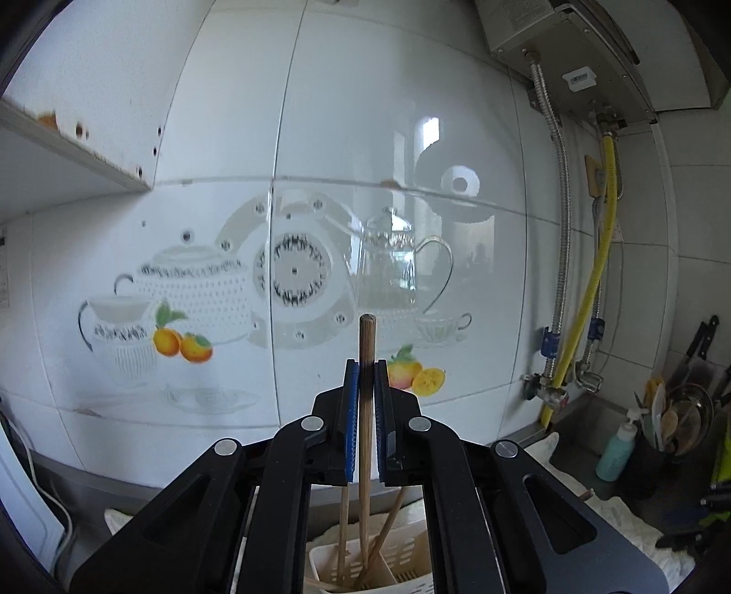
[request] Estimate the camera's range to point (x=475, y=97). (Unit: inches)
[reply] 12 inches
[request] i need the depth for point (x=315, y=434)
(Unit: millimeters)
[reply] 75 millimeters
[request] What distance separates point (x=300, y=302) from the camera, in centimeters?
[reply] 26 centimeters
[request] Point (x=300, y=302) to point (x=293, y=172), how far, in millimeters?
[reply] 125 millimeters
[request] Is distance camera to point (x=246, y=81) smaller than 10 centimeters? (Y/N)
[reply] N
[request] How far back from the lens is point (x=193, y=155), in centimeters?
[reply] 21 centimeters
